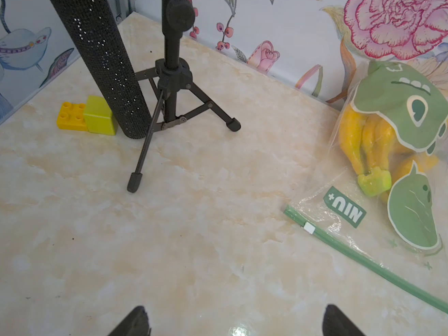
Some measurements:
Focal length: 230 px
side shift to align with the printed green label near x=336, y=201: right 13.0 centimeters
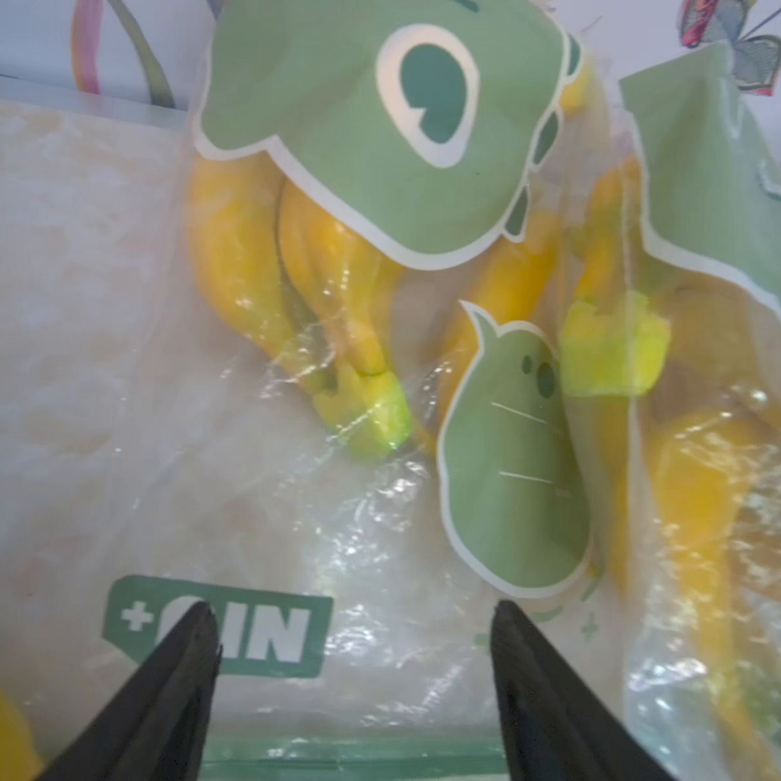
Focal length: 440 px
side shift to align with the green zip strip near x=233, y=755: left 4.0 centimeters
